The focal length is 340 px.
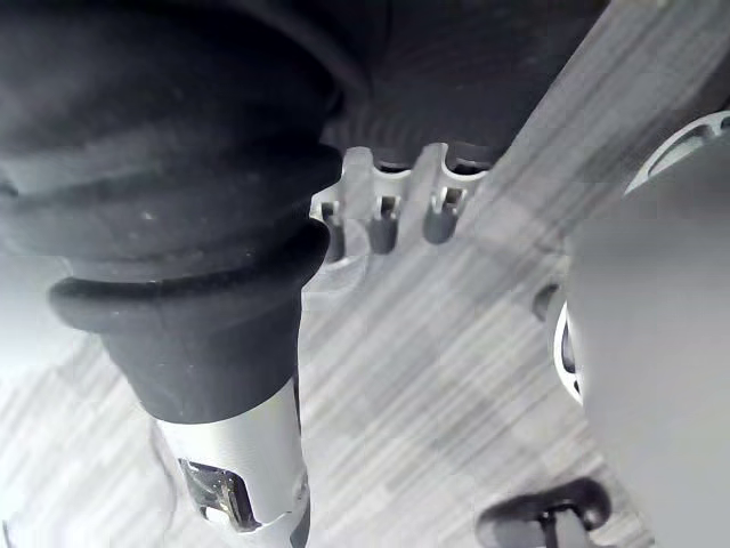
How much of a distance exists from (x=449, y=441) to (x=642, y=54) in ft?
2.285

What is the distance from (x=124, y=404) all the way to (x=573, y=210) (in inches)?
44.51

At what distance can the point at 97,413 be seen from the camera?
3.194 ft

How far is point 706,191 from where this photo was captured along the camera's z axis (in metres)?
0.144

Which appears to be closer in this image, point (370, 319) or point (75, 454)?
point (370, 319)

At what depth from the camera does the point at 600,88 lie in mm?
542

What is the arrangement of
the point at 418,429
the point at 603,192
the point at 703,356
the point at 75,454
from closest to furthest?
1. the point at 703,356
2. the point at 603,192
3. the point at 418,429
4. the point at 75,454

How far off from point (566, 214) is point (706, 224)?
0.477 metres

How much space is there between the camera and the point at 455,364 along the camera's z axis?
2.048ft

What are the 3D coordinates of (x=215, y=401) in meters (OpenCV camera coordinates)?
(-0.027, 0.022, 0.068)

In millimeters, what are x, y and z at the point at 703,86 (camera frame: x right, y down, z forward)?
(509, -294, 491)

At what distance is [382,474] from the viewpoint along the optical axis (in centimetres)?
67.0

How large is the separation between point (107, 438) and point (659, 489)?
1189 millimetres

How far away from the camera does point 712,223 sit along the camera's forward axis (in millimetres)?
133

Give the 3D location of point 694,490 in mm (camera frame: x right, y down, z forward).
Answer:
(121, 72, 120)

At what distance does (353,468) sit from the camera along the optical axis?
69.3 cm

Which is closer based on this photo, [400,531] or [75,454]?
[400,531]

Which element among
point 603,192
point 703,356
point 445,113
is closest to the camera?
point 445,113

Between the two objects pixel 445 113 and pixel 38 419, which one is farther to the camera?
pixel 38 419

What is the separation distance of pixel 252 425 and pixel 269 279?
3.3 centimetres

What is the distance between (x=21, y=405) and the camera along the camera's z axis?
3.754 feet

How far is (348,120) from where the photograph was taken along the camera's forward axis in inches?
2.79

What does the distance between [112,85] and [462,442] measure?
687 mm
